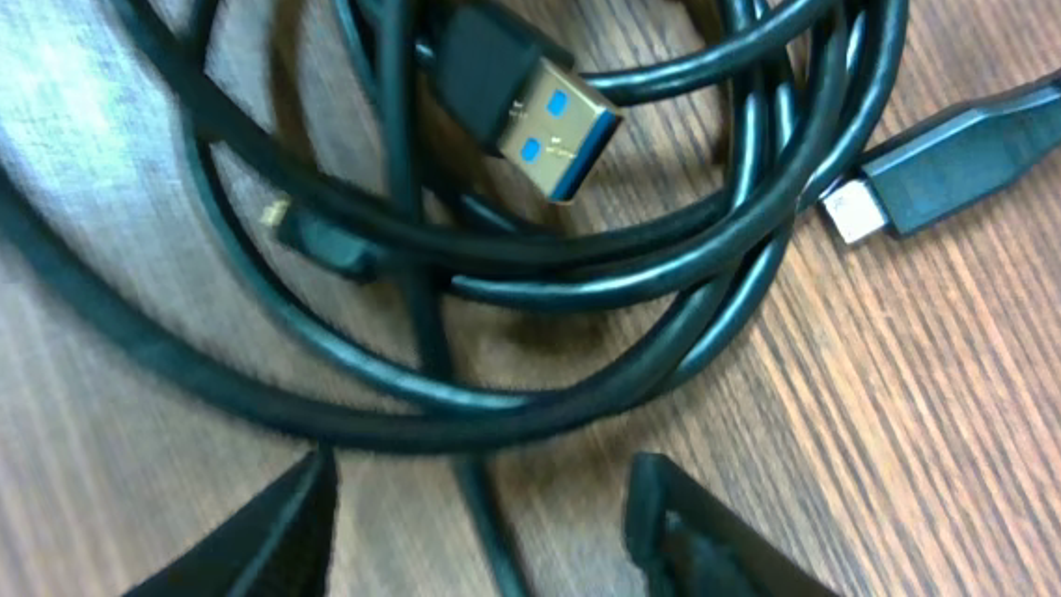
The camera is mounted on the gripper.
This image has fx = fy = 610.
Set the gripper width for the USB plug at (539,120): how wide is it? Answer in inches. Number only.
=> 0.6
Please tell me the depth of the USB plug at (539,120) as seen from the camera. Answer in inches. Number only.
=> 3.0
